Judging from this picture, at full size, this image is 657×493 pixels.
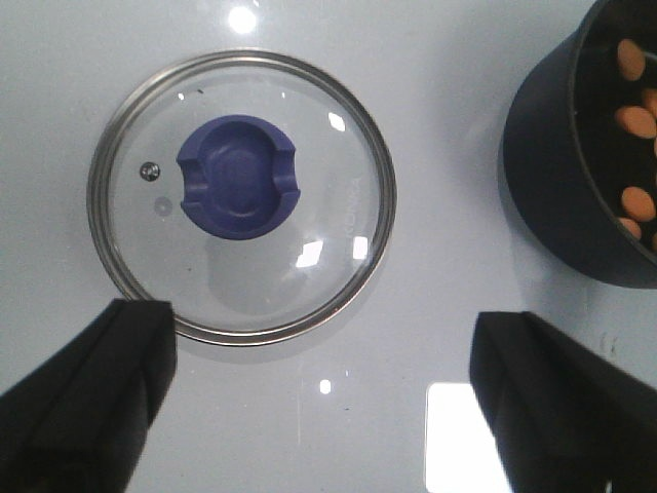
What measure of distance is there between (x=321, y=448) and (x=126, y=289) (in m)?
0.138

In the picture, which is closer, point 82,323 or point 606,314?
point 82,323

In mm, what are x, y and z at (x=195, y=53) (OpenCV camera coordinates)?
(-80, -102, 305)

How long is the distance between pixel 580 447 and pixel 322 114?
25.8cm

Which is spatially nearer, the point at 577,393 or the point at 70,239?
the point at 577,393

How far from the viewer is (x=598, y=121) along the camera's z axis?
321 mm

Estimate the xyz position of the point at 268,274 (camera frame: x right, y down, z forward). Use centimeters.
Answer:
(-3.5, 3.0, 29.2)

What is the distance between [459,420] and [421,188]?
136mm

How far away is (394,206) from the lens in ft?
0.977

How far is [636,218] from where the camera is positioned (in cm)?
31.0

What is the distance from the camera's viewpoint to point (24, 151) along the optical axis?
0.946 ft

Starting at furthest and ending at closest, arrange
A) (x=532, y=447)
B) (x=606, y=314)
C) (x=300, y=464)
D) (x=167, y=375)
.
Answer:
(x=606, y=314)
(x=300, y=464)
(x=167, y=375)
(x=532, y=447)

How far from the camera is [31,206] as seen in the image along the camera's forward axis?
0.933 ft

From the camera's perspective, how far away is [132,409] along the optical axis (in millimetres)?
80

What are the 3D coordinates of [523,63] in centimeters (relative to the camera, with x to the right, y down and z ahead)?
(12.4, -10.2, 32.4)

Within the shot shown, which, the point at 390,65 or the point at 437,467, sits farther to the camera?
the point at 390,65

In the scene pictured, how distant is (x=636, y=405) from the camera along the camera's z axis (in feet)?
0.236

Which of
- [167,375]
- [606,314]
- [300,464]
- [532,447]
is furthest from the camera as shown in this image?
[606,314]

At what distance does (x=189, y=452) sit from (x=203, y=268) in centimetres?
9.9

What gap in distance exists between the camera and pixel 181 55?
0.998ft

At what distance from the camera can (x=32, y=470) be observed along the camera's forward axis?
0.216 ft

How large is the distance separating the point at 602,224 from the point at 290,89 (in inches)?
7.29

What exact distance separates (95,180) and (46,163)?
0.031 m
